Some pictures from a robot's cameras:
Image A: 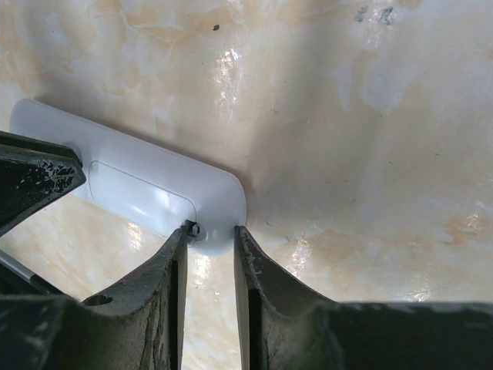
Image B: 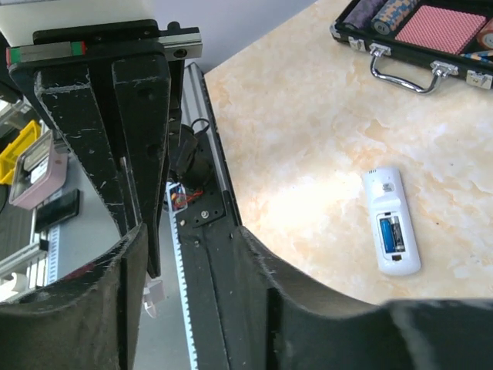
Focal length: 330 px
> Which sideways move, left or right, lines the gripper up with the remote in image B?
Right
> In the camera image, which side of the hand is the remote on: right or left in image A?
Left
